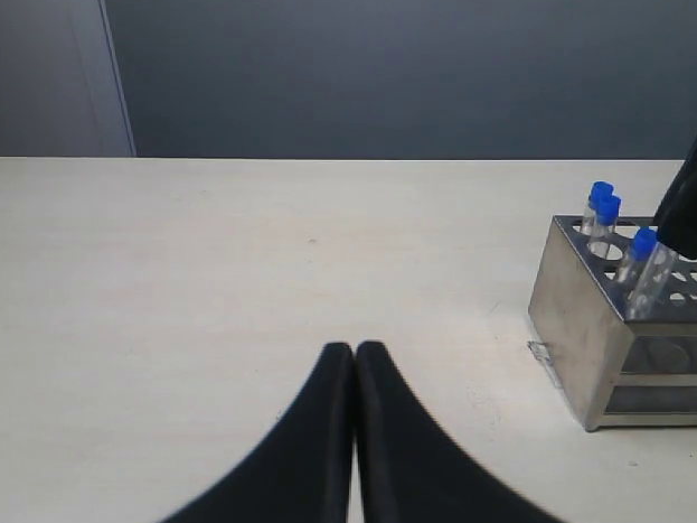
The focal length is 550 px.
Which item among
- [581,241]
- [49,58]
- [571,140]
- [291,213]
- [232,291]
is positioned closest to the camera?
[581,241]

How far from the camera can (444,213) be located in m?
0.591

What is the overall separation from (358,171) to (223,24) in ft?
1.317

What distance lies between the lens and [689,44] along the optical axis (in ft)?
2.974

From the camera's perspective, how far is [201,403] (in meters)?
0.365

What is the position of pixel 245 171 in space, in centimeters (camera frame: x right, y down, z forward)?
(-12.6, -10.9, 66.8)

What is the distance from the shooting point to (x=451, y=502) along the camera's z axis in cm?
6.4

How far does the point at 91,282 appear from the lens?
477 millimetres

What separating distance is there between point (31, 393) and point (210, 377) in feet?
0.378

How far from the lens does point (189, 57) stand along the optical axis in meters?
0.908

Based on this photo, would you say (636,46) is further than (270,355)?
Yes

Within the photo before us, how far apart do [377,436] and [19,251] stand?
53.3cm

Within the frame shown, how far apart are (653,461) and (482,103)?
0.739 metres

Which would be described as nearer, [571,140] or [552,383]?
[552,383]

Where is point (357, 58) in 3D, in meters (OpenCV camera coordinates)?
(0.015, -0.338, 0.906)

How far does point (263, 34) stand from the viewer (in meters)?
0.885

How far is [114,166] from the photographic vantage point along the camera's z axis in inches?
26.75

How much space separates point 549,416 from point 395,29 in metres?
0.702

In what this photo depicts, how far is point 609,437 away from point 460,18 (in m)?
0.719

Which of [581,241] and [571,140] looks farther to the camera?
[571,140]

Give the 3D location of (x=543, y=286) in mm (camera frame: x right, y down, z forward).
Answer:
(147, 18, 419)

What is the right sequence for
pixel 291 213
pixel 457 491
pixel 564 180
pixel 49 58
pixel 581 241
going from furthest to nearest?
pixel 49 58 > pixel 564 180 > pixel 291 213 > pixel 581 241 > pixel 457 491

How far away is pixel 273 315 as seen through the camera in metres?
0.443
